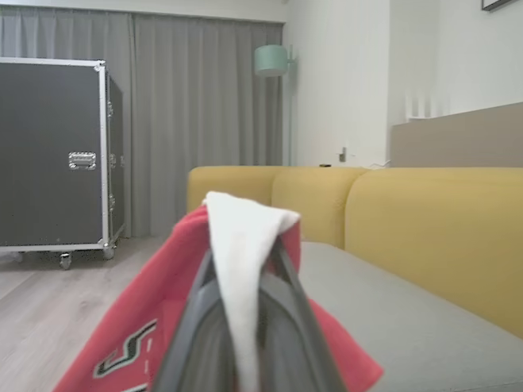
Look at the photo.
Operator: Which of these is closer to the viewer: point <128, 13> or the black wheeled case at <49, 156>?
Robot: black wheeled case at <49, 156>
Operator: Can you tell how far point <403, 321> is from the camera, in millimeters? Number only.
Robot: 787
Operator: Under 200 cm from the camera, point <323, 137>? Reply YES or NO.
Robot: NO
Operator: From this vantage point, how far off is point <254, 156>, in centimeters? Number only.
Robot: 364.4
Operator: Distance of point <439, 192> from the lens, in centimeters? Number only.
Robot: 112.9
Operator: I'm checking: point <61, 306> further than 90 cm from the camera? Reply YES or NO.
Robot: YES
